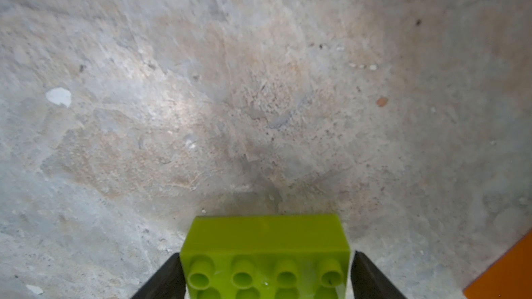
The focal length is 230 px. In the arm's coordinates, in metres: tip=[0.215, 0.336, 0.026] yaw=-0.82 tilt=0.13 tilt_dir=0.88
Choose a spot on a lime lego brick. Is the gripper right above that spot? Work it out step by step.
Lime lego brick: pixel (267, 255)
Going straight down, the gripper lands at: (267, 261)
Offset right in the picture ≈ 0.000 m
Offset up in the picture ≈ 0.012 m
Picture right, in the arm's axes = (cos(yaw), sin(yaw)) = (cos(-0.82), sin(-0.82)) = (0.682, -0.731)
Picture up, in the arm's axes = (-sin(yaw), cos(yaw)) = (0.731, 0.682)
Move = offset right × picture right + offset up × picture up = 0.000 × (0.682, -0.731) + 0.012 × (0.731, 0.682) = (0.009, 0.008) m
Goal = tip + move = (0.215, 0.336) + (0.009, 0.008) = (0.224, 0.344) m
Distance to move = √(0.009² + 0.008²) = 0.012 m
Lined up (within 0.02 m)? 0.012 < 0.02, so yes
